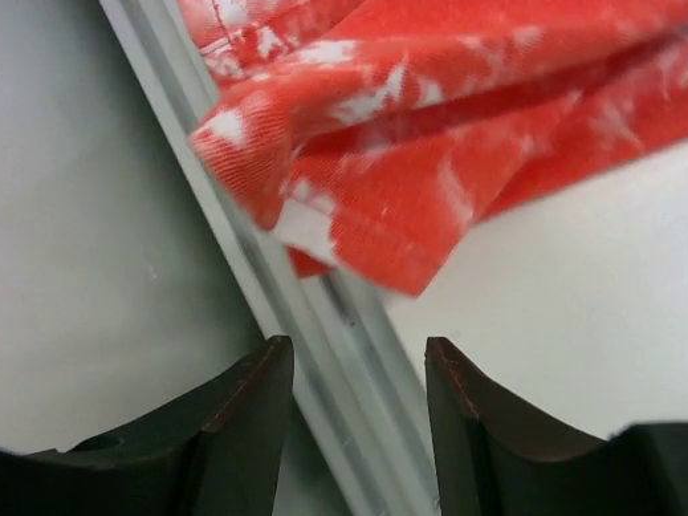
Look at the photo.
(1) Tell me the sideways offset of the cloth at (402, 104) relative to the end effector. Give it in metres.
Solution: 0.012 right
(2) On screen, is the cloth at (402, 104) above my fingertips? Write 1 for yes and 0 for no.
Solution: 1
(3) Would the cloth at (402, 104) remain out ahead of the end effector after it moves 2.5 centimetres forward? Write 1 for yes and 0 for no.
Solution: 1
